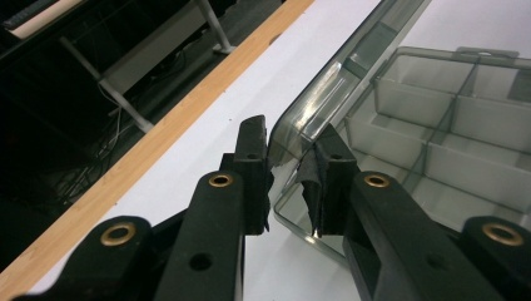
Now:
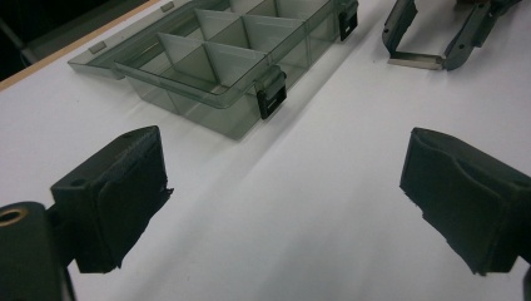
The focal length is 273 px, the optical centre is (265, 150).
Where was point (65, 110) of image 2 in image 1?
hidden
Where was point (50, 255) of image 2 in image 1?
on the gripper
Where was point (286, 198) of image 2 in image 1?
out of view
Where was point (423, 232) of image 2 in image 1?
out of view
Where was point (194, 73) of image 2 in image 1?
hidden
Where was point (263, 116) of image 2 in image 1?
out of view
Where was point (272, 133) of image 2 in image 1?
out of view
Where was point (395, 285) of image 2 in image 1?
out of view
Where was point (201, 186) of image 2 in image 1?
out of view
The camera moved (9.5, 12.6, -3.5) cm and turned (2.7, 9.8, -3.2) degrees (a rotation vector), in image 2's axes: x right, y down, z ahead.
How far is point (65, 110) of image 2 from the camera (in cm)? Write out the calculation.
Same point in image 1: hidden, so can't triangulate
Estimated depth ≈ 26.9 cm
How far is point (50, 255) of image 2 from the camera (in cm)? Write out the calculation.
Same point in image 1: it moves with the camera, so can't triangulate
Estimated depth ≈ 5.2 cm
